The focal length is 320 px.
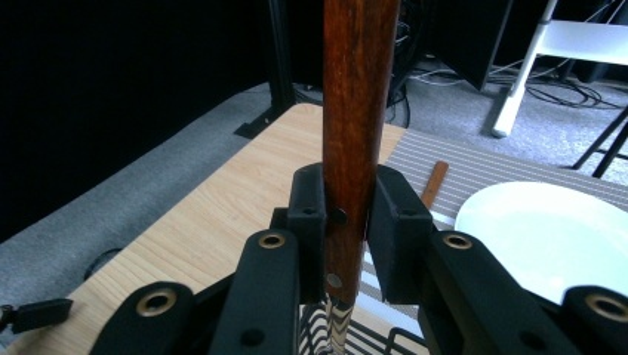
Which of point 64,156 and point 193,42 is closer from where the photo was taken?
point 64,156

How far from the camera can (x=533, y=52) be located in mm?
1411

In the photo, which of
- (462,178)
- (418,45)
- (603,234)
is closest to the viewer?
(603,234)

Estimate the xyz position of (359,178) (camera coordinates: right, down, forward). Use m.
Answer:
(0.012, 0.000, 0.087)

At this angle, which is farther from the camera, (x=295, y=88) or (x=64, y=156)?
(x=295, y=88)

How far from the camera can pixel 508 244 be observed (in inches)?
13.26

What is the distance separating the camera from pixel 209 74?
132.4 centimetres

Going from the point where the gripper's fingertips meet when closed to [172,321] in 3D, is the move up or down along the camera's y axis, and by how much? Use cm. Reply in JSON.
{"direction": "down", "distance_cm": 1.7}

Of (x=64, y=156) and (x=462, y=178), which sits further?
(x=64, y=156)

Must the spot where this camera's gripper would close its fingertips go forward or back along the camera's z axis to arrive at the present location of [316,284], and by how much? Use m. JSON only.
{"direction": "back", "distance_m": 0.032}

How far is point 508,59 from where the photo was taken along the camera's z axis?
72.24 inches

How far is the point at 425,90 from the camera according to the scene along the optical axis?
5.833 feet

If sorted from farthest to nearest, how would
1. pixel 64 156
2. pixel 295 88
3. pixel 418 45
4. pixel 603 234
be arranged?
pixel 418 45, pixel 295 88, pixel 64 156, pixel 603 234

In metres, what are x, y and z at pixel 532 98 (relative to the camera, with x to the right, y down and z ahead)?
(1.126, -0.406, 1.643)

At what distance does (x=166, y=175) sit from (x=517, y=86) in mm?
1694

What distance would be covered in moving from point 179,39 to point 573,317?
4.375 ft

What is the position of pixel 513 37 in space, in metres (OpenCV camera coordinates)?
(1.097, -0.768, 1.755)

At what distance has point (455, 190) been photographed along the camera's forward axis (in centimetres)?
40.5

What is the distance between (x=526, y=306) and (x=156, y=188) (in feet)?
4.816

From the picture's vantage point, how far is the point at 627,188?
0.390m

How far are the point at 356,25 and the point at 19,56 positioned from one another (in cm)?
111.7

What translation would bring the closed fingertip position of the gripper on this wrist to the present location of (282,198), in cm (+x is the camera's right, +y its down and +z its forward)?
(-4.9, 2.2, 30.2)

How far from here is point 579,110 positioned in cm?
153.5

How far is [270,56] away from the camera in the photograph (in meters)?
1.378

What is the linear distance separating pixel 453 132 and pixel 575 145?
484mm

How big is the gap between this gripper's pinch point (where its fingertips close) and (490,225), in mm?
310

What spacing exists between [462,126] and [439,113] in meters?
0.145
